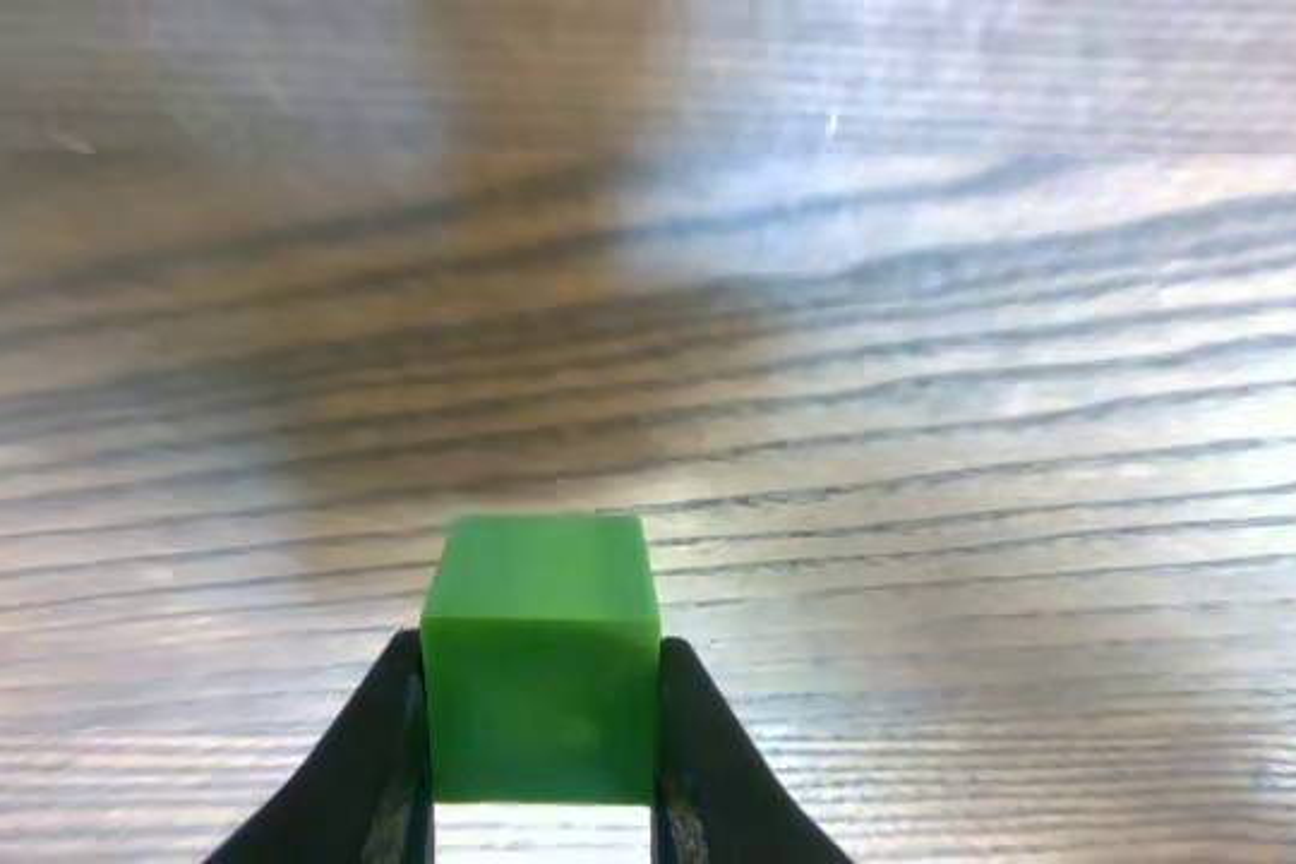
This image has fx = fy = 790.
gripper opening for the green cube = 24 millimetres
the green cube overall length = 34 millimetres
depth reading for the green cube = 85 millimetres
